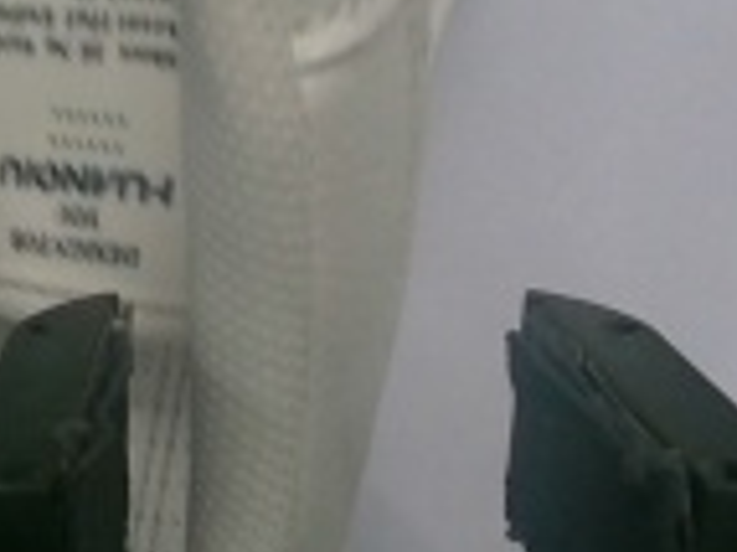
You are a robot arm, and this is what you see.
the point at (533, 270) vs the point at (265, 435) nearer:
point at (265, 435)
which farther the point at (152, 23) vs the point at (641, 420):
point at (152, 23)
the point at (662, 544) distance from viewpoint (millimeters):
76
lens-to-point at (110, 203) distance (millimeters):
164
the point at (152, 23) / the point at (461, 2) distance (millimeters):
56
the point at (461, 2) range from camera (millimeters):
194
